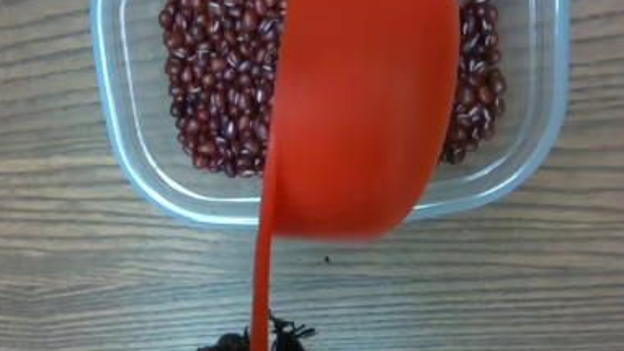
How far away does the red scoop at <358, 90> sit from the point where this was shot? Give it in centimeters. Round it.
10 centimeters.
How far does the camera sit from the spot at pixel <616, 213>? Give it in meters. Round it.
0.26 meters.
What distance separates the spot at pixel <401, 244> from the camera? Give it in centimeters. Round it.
27 centimeters.
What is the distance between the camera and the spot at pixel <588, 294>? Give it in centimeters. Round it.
27 centimeters.
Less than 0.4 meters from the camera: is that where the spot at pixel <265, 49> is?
Yes.
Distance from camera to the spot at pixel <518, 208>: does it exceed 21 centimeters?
Yes.
